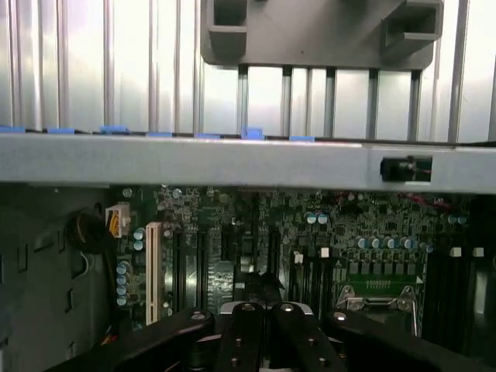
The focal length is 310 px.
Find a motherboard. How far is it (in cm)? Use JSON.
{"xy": [346, 249], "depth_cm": 26.9}
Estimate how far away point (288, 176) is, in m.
0.111
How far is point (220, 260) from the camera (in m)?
0.266
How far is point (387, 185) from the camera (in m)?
0.114
